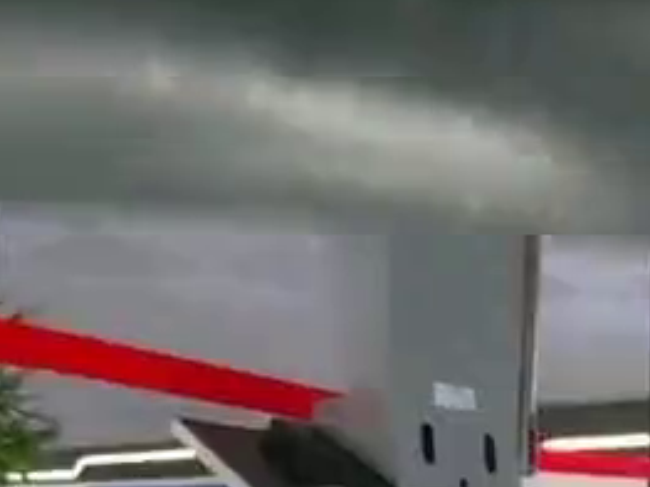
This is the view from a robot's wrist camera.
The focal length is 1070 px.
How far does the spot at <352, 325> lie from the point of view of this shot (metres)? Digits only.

1.30

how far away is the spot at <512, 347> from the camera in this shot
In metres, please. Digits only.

1.38

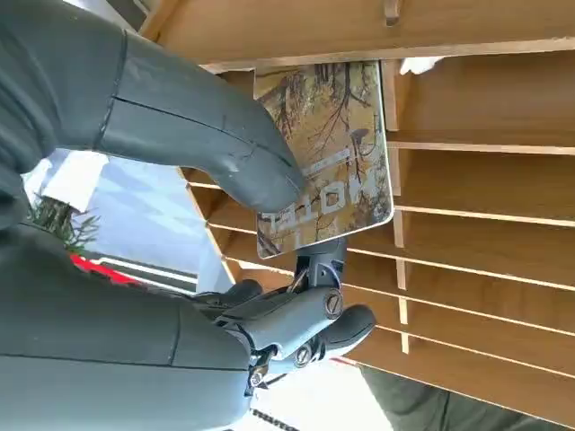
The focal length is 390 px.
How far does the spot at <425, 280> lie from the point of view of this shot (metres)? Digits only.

0.20

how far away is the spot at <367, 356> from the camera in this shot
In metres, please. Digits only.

0.27

